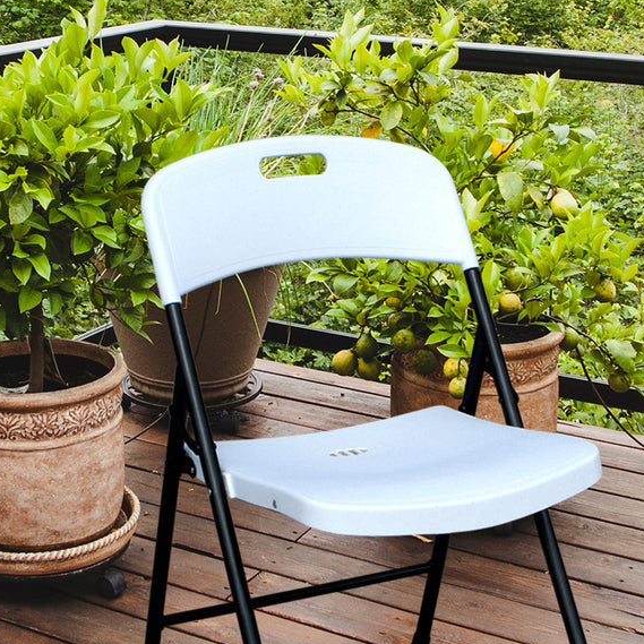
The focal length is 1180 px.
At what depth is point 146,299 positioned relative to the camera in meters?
2.36

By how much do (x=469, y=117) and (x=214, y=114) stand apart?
2.55ft

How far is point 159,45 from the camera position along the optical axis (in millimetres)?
2519

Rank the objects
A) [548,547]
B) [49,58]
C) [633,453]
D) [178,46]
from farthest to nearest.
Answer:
[633,453]
[178,46]
[49,58]
[548,547]

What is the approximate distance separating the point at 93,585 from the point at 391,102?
1.29m

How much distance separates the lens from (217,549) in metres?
2.66

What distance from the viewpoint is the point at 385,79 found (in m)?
2.78

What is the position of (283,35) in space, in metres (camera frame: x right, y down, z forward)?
(-0.11, -0.84, 3.53)

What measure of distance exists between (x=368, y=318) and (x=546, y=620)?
845mm

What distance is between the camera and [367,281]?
9.09ft

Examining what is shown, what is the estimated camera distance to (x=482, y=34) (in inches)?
832

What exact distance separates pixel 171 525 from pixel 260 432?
49.5 inches

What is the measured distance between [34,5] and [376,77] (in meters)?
14.1

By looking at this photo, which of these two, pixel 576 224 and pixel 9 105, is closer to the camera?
pixel 9 105

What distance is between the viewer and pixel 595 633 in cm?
235

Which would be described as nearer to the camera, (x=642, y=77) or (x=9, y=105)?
(x=9, y=105)

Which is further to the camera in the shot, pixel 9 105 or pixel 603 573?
pixel 603 573

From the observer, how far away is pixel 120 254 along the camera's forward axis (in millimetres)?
2355

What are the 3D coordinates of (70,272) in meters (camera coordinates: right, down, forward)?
(-0.51, -0.10, 2.40)

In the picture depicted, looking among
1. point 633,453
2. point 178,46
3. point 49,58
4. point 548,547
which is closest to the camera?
point 548,547

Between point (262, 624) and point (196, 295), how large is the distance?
102 cm

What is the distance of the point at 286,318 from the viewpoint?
3846 millimetres

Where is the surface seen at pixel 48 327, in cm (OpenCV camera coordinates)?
(-79, 2, 343)
